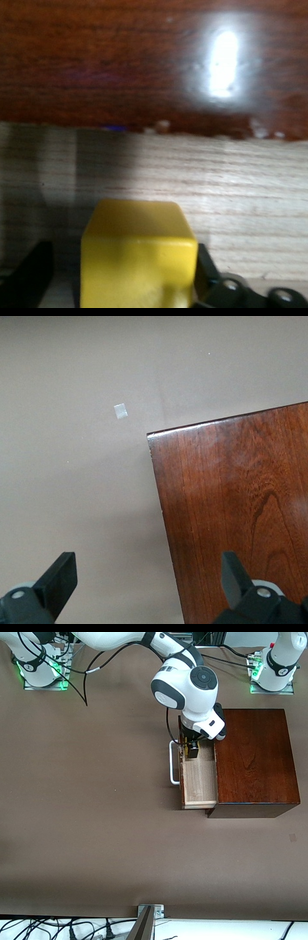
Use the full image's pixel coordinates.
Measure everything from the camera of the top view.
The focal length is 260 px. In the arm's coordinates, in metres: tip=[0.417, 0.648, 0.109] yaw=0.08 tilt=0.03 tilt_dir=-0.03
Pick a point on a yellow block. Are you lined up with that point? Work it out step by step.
Yellow block: at (136, 256)
Going straight down, the gripper lands at: (124, 251)
Offset right in the picture ≈ 0.007 m
Offset up in the picture ≈ 0.025 m
Picture right, in the arm's axes = (cos(yaw), sin(yaw)) = (cos(0.08), sin(0.08)) = (0.997, 0.080)
Picture up, in the arm's axes = (-sin(yaw), cos(yaw)) = (-0.080, 0.997)
Move = offset right × picture right + offset up × picture up = 0.007 × (0.997, 0.080) + 0.025 × (-0.080, 0.997) = (0.005, 0.025) m
Goal = tip + move = (0.417, 0.648) + (0.005, 0.025) = (0.422, 0.673) m
Length of the move = √(0.005² + 0.025²) = 0.025 m
Lined up (within 0.02 m)? 0.025 ≥ 0.02, so no
